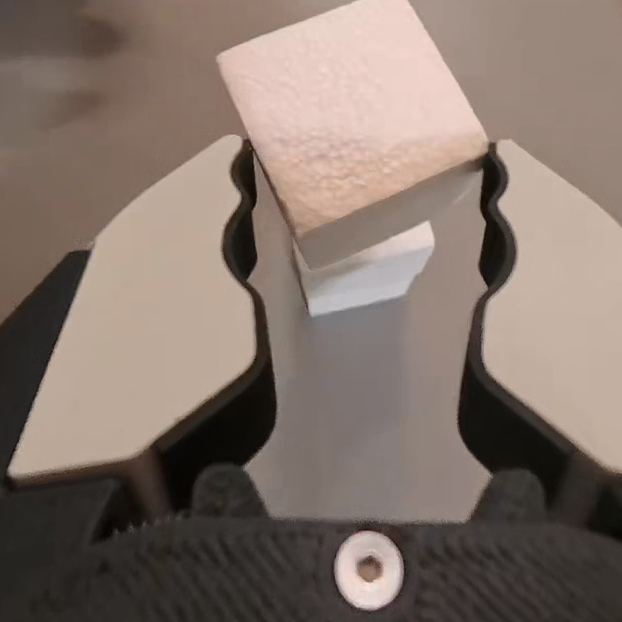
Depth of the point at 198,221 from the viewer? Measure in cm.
approx. 10.1 cm
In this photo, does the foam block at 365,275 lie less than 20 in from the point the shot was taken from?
yes
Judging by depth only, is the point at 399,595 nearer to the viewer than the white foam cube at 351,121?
yes
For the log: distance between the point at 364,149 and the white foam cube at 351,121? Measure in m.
approx. 0.007 m
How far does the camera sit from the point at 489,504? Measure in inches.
approx. 2.5 in
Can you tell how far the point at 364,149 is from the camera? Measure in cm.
approx. 12.1 cm
